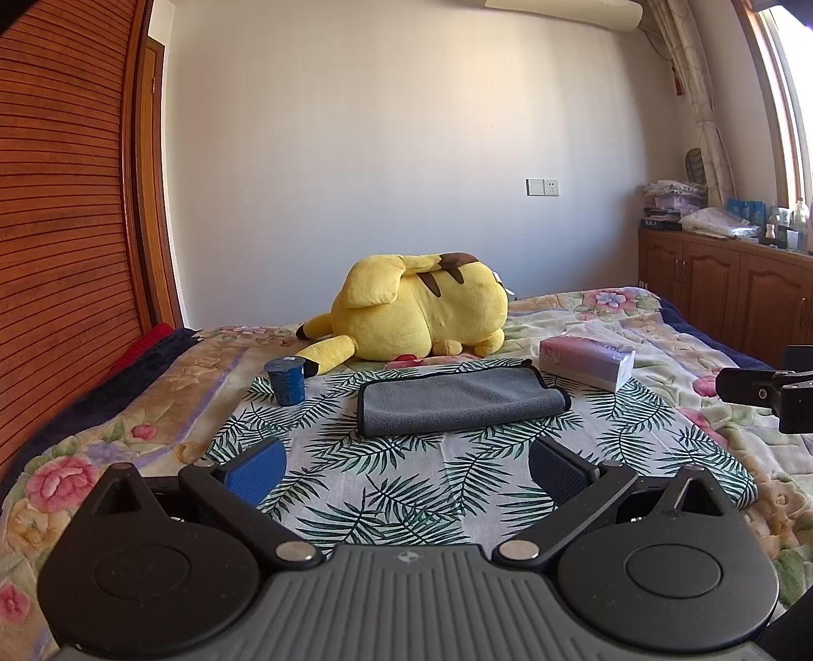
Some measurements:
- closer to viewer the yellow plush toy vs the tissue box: the tissue box
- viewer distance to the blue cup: 22.3 inches
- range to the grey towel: 21.4 inches
